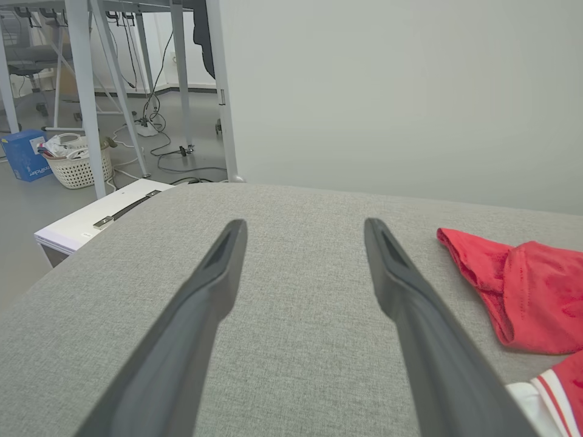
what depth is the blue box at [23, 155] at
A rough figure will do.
49 inches

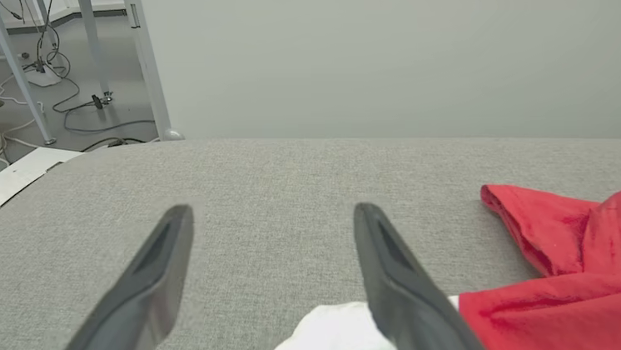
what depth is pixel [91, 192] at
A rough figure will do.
14 inches

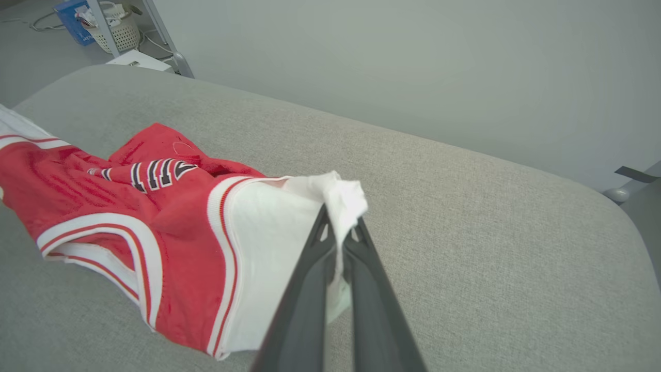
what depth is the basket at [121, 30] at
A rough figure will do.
48 inches

